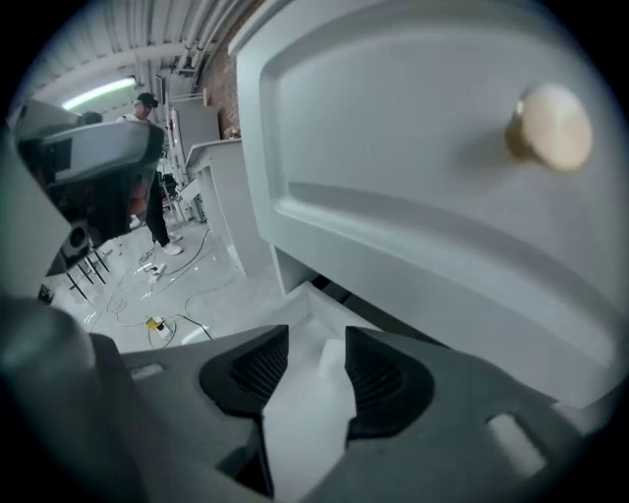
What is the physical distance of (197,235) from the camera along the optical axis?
1282 mm

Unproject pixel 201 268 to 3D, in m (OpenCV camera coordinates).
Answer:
(-0.745, 0.121, 0.841)

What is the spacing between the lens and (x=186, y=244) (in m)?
1.157

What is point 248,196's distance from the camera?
2.305 ft

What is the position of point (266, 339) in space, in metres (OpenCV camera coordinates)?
(-0.026, 0.049, 0.073)

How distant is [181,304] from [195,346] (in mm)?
899

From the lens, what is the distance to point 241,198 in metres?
0.680

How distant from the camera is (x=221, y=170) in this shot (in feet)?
1.846

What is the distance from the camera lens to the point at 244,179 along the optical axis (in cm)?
66.0

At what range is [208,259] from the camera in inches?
35.90

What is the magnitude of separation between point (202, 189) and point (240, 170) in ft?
2.004

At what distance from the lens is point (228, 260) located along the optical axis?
0.884m

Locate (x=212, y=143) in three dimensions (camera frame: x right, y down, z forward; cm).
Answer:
(-43.1, -45.0, 47.5)

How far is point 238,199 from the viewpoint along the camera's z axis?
0.669 m
